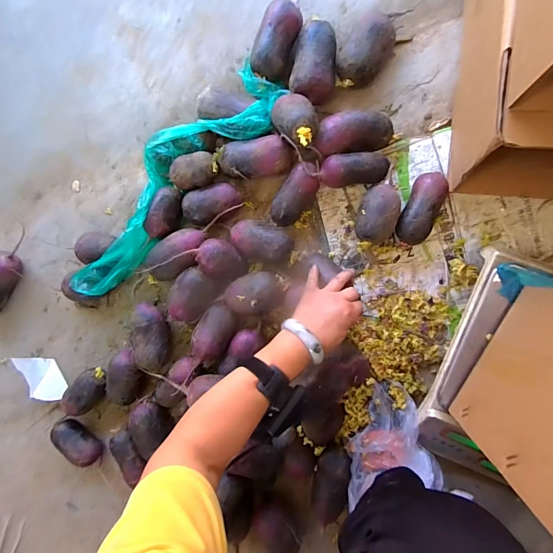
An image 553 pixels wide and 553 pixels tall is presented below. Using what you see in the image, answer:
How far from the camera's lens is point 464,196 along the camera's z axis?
56.3 cm

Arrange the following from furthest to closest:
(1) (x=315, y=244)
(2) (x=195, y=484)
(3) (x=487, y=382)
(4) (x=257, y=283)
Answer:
(1) (x=315, y=244) → (4) (x=257, y=283) → (3) (x=487, y=382) → (2) (x=195, y=484)

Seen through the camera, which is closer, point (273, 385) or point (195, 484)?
point (195, 484)

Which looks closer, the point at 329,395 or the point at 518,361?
the point at 518,361

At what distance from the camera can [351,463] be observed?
1.824 feet

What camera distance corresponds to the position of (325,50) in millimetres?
559

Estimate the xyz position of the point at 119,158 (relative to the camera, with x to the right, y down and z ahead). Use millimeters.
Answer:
(-298, -224, 676)

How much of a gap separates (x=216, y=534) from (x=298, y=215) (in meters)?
0.452

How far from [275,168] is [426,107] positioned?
26.7 cm

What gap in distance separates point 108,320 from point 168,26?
553 mm

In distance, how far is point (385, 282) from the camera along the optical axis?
59.2 centimetres

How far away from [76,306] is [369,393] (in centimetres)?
55.9

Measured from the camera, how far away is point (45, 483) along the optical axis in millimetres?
713

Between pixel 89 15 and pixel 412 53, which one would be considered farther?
pixel 89 15

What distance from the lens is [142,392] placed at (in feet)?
2.106

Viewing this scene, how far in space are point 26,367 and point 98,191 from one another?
0.375 meters

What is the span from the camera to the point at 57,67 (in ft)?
2.243

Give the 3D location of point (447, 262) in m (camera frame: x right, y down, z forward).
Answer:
(0.277, -0.022, 0.575)

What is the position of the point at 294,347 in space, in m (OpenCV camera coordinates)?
(0.022, 0.089, 0.447)

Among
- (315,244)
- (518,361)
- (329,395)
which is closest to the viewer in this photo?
(518,361)

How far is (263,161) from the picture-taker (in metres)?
0.571

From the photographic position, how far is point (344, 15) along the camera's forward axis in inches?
23.64

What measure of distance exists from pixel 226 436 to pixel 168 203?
39.6 centimetres
